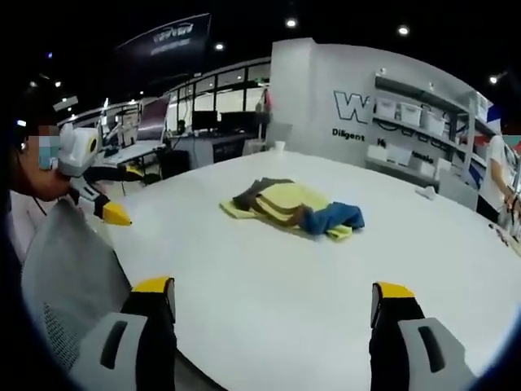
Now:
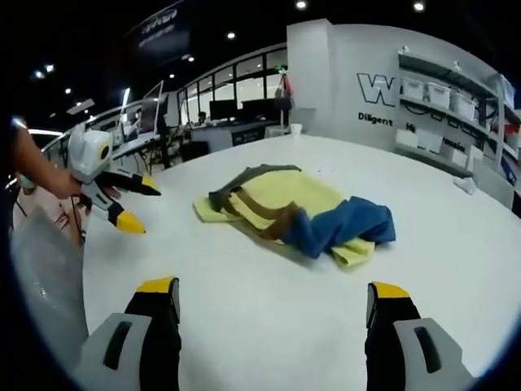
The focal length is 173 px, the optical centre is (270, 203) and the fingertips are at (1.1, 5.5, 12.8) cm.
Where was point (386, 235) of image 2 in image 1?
[357, 223]
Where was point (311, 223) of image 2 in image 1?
[316, 216]
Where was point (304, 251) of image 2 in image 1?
[312, 231]
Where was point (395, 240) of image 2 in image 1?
[364, 226]
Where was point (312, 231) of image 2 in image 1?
[318, 220]
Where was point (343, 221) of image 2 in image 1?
[332, 214]
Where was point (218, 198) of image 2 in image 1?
[245, 201]
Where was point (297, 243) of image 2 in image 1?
[308, 227]
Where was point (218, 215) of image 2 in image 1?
[247, 213]
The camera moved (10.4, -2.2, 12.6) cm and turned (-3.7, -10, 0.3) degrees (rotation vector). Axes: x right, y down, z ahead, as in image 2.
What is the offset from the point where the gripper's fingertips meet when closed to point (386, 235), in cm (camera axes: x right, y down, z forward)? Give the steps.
Same point in image 1: (357, 223)
Lens distortion: too large to triangulate
Estimated depth ≈ 19.7 cm
Right of the camera ≈ 16.0 cm
Down from the camera ≈ 4.4 cm
From the fingertips = (right, down, depth) - fingertips = (16.0, 4.4, 19.7) - (1.1, 5.5, 12.8) = (14.9, -1.1, 6.9) cm
If I closed now, would that point be between the fingertips? no
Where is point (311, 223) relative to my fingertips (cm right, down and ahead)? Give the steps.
Same point in image 1: (316, 216)
Lens distortion: small
Without the rotation = (316, 216) rotated by (3.7, 10, -0.3) degrees = (350, 205)
Disparity in x = 350 - 311 = 39 px
Pixels from centre = 350 - 270 = 80 px
Depth = (focal length × move right - pixels from centre × move ahead) / disparity = (173 × 10.4 - 80 × 12.6) / 39 = (1799.2 - 1008) / 39 = 791.2 / 39 = 20.3 cm
Right of the camera = (x - centre x) × depth / focal length = (311 - 270) × 20.3 / 173 = 4.8 cm
Down from the camera = (y - centre y) × depth / focal length = (223 - 203) × 20.3 / 173 = 2.3 cm
From the fingertips = (right, down, depth) - fingertips = (4.8, 2.3, 20.3) - (1.1, 5.5, 12.8) = (3.7, -3.2, 7.5) cm
If I closed now, would that point be between the fingertips? no
